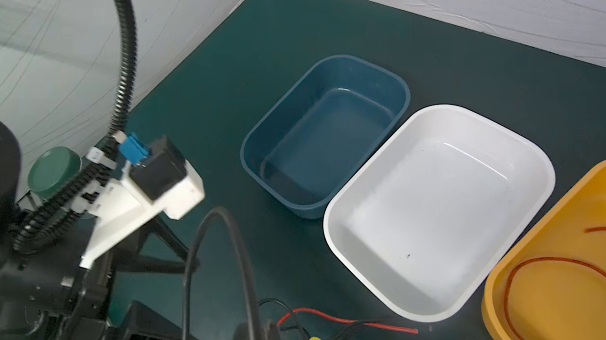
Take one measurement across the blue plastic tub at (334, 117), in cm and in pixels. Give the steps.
Physical span ~ 24.4 cm
Opposite edges: (269, 193), (375, 65)
Apparent span = sqrt((375 - 269)**2 + (193 - 65)**2) = 166 px
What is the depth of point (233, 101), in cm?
62.9
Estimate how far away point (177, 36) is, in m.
0.741
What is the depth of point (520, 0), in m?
0.483
